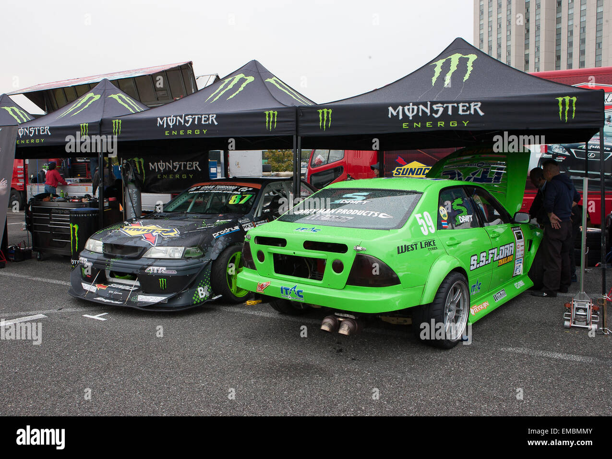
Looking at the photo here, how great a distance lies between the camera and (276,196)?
20.6 feet

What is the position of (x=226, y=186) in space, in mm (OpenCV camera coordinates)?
(-1070, -584, 6246)

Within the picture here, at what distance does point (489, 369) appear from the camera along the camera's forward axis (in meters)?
3.47

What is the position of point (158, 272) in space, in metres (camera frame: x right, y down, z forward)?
(-1.47, 0.43, 4.65)

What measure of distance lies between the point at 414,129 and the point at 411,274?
2.37m

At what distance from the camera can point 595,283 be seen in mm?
6170

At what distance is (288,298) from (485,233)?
205 cm

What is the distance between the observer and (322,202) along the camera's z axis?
455 cm

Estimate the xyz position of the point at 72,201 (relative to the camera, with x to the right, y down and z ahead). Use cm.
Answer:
(-387, -47, 770)

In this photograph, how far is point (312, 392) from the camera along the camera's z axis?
10.3ft

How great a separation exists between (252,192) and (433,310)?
3.14m

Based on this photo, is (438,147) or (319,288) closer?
(319,288)

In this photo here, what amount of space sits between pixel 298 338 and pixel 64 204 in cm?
524

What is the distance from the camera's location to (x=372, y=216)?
13.0 feet

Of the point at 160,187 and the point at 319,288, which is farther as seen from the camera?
the point at 160,187

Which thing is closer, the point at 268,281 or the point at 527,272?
the point at 268,281

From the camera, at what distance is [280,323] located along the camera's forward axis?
15.1 feet

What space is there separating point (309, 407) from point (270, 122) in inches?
151

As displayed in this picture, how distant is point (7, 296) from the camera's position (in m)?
5.61

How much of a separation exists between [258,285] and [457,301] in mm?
1685

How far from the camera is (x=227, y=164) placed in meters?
10.2
